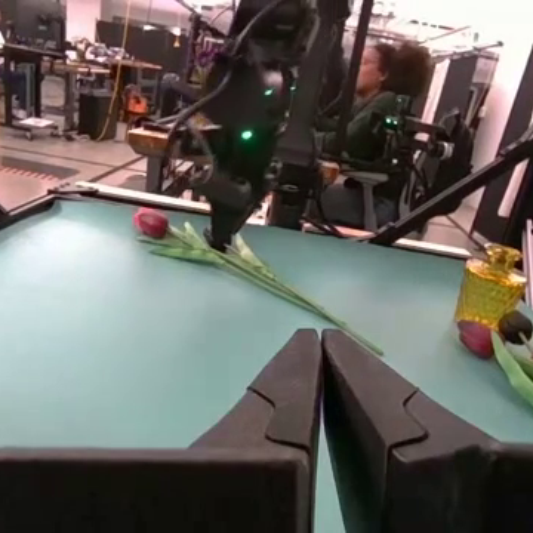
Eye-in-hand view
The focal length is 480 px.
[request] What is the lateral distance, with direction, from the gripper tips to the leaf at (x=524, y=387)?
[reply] I'd say 217 mm right.
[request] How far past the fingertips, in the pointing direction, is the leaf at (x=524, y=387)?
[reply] About 285 mm, forward only.
